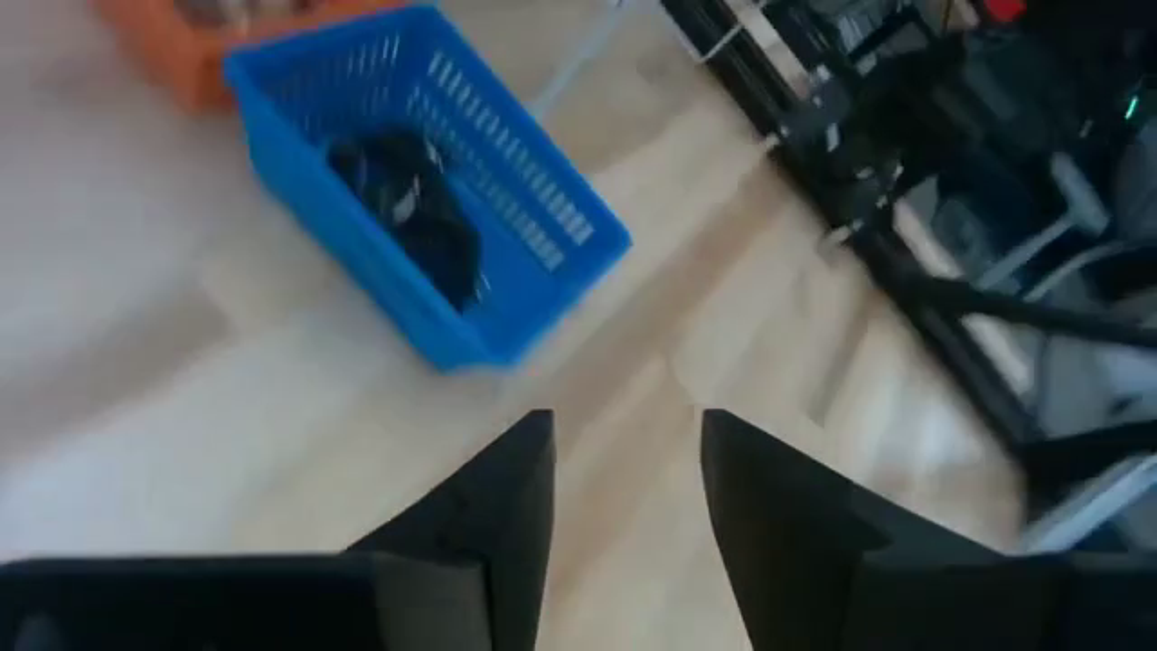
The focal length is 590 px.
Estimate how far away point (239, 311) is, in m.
0.232
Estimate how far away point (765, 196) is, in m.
0.510
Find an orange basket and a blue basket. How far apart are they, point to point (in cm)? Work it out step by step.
Orange basket: pixel (183, 51), depth: about 21.5 cm
Blue basket: pixel (367, 75), depth: about 27.7 cm
Gap across the image: about 4.9 cm
Depth gap = 27.7 - 21.5 = 6.2 cm
Straight-line distance = sqrt(gap across the image^2 + depth gap^2) = sqrt(4.9^2 + 6.2^2) = 7.9 cm
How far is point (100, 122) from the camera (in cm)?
23.0
